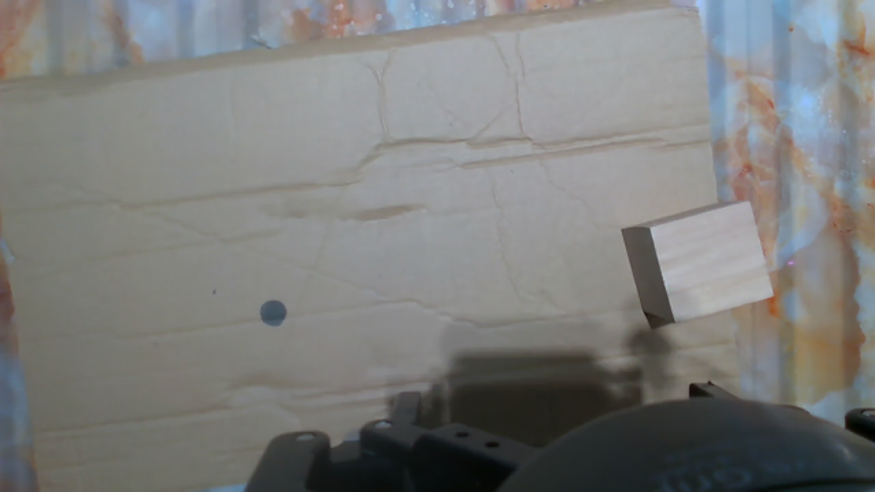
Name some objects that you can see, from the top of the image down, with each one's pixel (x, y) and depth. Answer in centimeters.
- cardboard sheet: [220, 257]; 42.2 cm
- wooden block: [708, 260]; 36.3 cm

